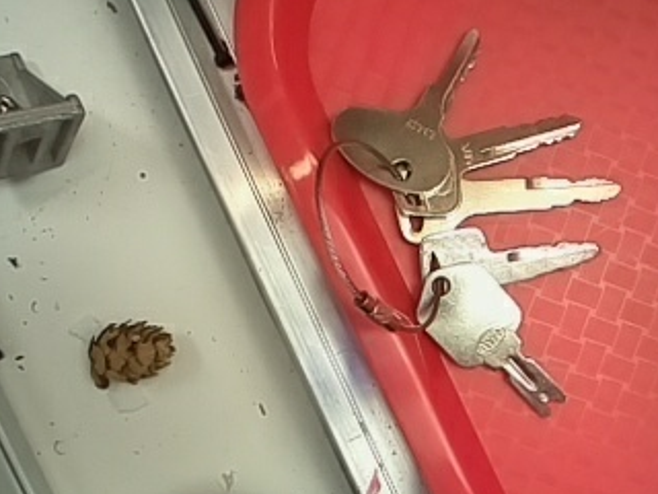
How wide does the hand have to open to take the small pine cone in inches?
1.0 inches

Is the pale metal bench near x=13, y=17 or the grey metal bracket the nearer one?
The grey metal bracket

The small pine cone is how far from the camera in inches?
7.8 inches

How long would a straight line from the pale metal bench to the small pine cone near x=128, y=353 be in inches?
4.4 inches

